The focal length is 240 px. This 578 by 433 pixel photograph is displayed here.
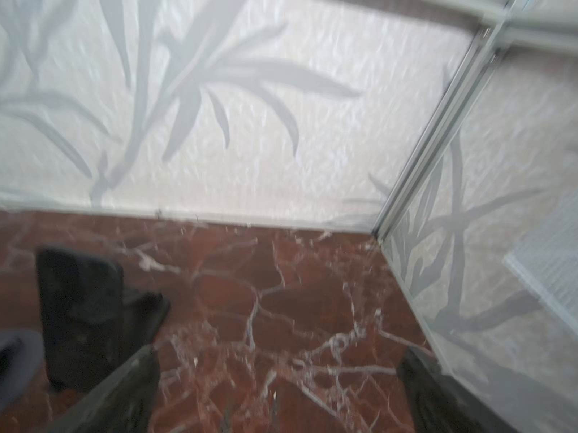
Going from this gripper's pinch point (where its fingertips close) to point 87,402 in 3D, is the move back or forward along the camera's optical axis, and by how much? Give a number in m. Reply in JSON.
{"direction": "back", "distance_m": 0.030}

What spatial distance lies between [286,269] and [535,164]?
362 mm

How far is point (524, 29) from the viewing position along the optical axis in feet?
1.051

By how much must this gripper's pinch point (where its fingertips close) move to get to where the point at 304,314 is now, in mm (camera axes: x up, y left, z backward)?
(-88, -28, -276)

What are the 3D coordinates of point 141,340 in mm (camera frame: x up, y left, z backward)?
(-141, 180, -286)

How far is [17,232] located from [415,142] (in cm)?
69.2

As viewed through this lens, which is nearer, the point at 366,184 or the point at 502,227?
the point at 502,227

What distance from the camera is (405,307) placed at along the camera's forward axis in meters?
0.421

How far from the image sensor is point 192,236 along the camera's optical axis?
43.1 centimetres

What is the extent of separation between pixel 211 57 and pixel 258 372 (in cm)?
40.6

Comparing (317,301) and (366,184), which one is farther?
(366,184)

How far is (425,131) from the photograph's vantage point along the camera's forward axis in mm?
458

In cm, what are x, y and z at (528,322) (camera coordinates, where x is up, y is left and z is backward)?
(-12.4, -29.6, -31.9)

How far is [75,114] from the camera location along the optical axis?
36.5cm

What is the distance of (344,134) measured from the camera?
450mm

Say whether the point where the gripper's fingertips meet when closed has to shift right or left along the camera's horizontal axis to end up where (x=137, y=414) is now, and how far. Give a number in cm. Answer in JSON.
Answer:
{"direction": "left", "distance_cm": 4.4}

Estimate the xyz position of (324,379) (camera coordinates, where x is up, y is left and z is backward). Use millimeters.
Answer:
(-193, -44, -311)

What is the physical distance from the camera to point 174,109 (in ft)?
1.258

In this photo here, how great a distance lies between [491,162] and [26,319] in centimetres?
65.2

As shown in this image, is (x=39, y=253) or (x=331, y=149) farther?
(x=331, y=149)

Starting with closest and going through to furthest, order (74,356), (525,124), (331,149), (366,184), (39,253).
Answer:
(39,253) < (74,356) < (525,124) < (331,149) < (366,184)

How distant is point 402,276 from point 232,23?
1.723 feet

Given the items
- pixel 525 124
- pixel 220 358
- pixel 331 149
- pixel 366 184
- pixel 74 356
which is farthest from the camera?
pixel 366 184

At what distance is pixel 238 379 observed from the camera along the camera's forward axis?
0.941ft

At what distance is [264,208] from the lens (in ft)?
1.717

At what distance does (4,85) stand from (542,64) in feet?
2.358

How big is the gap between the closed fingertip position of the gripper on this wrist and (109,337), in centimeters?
20.3
